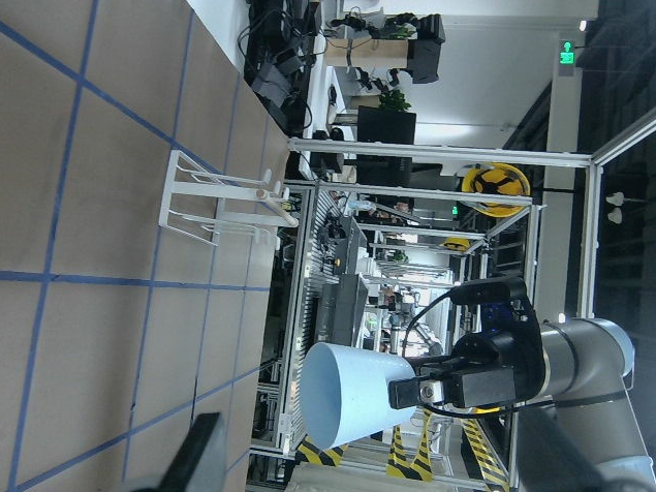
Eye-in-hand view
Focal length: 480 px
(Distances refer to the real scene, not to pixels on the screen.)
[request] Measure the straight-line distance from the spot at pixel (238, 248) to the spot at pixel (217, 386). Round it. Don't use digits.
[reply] Thirty-three centimetres
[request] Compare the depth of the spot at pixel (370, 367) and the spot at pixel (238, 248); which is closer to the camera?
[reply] The spot at pixel (370, 367)
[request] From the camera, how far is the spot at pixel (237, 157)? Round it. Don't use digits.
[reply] One hundred ten centimetres
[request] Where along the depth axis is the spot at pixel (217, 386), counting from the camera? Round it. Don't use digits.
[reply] One hundred twelve centimetres
